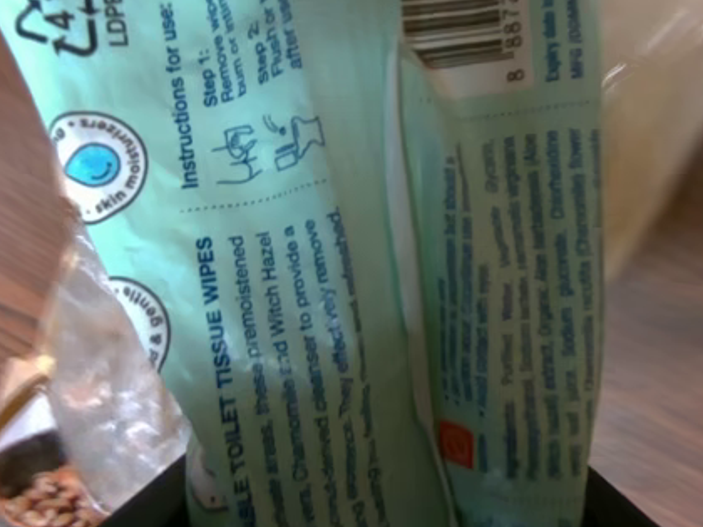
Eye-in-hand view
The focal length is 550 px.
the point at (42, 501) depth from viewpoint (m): 0.158
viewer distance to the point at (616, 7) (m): 0.098
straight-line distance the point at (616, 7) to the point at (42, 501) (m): 0.189
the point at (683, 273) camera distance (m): 0.110
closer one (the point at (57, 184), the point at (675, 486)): point at (675, 486)
